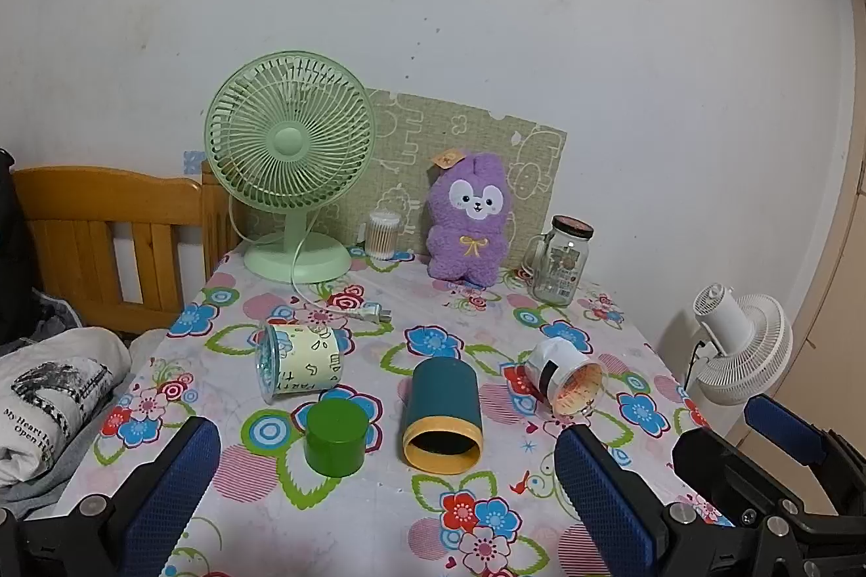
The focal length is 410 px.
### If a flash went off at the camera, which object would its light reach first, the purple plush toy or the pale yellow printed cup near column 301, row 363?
the pale yellow printed cup

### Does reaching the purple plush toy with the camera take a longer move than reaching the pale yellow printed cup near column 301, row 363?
yes

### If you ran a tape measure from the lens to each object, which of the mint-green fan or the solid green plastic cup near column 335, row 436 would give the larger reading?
the mint-green fan

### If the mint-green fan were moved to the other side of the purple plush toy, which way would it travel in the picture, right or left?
right

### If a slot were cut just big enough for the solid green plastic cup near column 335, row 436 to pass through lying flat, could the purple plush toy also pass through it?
no

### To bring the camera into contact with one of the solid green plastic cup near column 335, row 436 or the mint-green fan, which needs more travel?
the mint-green fan

